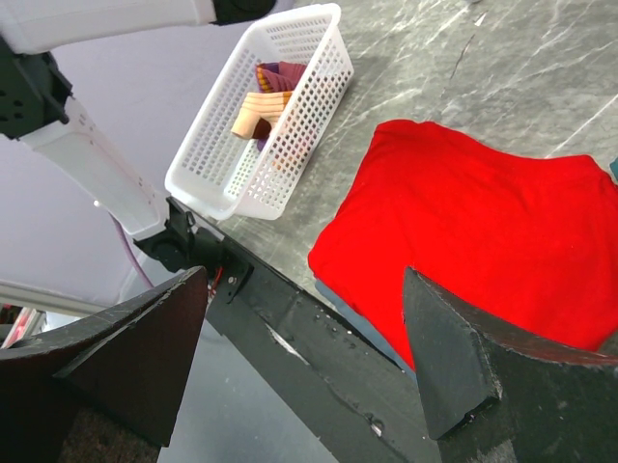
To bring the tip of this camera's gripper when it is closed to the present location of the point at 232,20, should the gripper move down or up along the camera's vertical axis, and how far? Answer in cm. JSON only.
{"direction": "up", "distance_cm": 21.7}

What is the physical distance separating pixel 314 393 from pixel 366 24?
23.06 inches

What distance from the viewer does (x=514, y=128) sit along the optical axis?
1.323 ft

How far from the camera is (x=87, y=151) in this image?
0.414 metres

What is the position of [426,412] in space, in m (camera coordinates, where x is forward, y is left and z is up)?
(0.115, -0.034, -0.056)

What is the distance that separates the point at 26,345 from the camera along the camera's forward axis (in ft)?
0.238

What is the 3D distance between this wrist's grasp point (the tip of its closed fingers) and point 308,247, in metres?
0.386

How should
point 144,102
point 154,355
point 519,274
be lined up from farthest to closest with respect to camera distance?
point 144,102
point 519,274
point 154,355

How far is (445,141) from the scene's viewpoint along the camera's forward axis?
40.3 centimetres

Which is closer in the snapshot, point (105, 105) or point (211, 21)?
point (211, 21)

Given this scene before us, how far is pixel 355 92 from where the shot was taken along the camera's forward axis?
1.955 feet

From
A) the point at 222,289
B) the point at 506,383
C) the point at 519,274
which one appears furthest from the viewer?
the point at 222,289

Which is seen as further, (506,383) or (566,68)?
(566,68)

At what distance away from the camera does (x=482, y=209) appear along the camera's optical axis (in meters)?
0.349

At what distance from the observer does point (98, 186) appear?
44.7cm

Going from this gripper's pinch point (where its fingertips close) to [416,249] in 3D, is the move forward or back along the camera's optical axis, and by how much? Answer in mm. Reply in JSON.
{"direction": "forward", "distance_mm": 222}

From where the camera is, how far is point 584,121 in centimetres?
36.0

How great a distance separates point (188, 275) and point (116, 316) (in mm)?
39

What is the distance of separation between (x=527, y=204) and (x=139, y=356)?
0.327 metres

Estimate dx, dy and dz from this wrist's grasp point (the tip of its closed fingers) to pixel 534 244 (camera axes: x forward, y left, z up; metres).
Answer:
(0.158, -0.183, 0.006)

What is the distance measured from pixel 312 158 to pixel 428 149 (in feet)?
0.761

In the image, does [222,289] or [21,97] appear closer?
[21,97]

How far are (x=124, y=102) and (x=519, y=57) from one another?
27.50 inches

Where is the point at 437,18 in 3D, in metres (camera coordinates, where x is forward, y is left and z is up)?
(0.540, -0.175, 0.303)

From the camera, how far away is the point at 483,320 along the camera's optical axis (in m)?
0.092

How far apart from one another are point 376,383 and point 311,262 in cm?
15.4

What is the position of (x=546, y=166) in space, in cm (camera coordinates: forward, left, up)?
(32.5, -19.9, 5.5)
